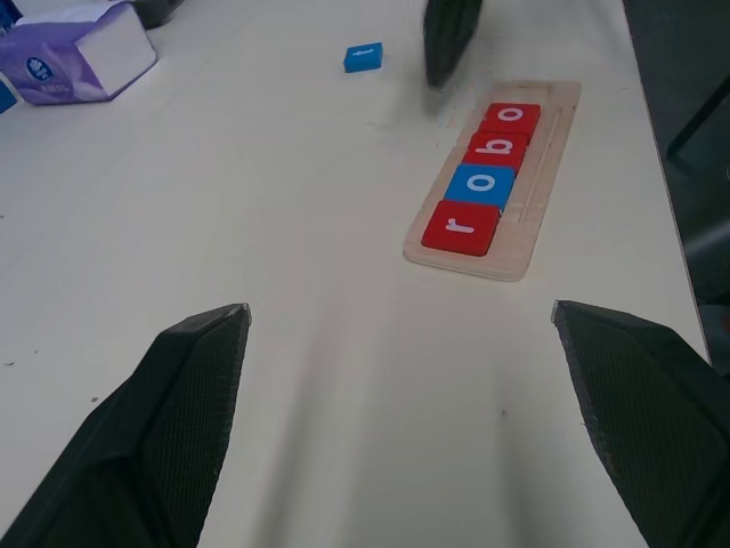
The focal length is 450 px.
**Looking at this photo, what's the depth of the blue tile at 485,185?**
About 22.1cm.

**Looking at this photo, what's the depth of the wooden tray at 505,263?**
About 19.4cm.

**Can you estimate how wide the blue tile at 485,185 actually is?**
About 3.0cm.

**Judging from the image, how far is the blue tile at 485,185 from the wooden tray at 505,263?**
I'd say 4.7cm.

